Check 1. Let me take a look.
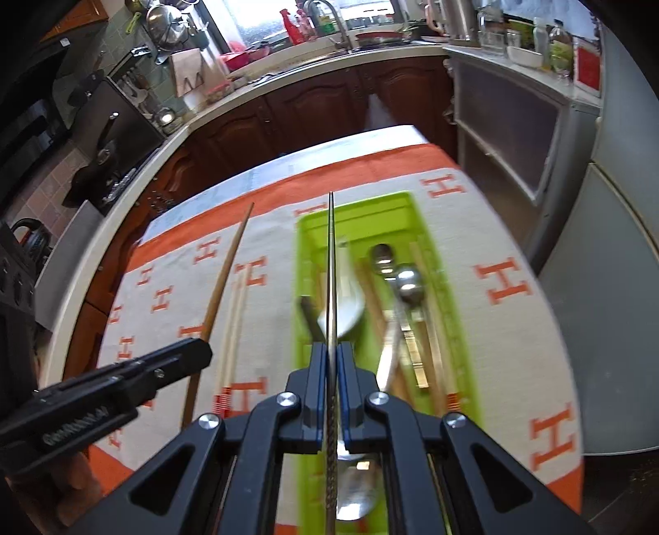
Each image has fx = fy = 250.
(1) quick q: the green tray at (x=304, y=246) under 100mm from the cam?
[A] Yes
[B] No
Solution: B
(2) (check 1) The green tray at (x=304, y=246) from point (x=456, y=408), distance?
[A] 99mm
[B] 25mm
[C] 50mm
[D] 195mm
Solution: D
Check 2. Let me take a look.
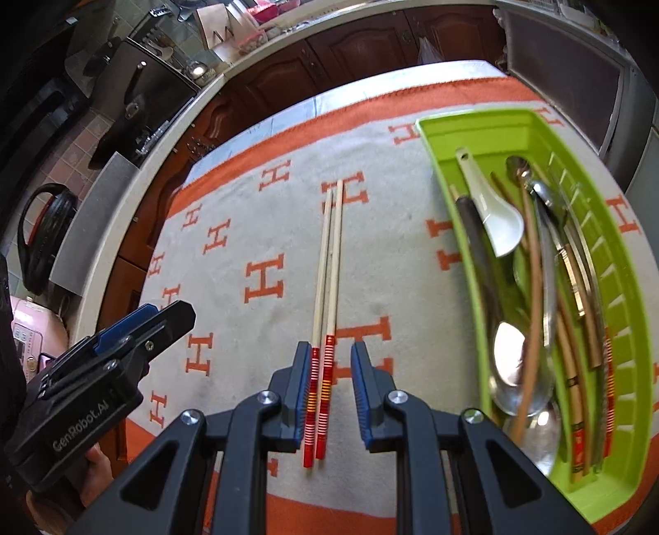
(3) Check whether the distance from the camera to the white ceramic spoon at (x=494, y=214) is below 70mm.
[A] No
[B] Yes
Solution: A
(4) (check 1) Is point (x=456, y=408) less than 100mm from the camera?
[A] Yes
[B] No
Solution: B
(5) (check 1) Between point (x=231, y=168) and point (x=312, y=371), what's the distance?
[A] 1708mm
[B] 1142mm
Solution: B
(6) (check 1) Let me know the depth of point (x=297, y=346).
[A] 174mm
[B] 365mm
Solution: A
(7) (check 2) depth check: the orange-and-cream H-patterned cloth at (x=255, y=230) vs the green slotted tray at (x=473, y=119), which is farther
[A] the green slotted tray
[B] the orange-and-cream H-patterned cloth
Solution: B
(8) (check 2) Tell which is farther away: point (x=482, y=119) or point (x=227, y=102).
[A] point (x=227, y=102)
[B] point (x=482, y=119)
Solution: A
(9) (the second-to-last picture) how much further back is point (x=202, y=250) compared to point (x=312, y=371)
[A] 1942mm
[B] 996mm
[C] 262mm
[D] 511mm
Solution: C
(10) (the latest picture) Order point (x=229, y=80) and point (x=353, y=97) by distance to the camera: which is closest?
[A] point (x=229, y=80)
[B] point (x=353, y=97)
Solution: B
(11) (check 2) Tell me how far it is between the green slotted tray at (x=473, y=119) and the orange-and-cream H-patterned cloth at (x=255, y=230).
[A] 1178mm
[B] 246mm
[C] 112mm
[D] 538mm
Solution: B
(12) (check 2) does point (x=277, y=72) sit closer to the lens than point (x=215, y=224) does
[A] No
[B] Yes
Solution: A
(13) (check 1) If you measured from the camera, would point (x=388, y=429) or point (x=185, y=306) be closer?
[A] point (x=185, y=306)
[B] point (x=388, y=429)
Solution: B
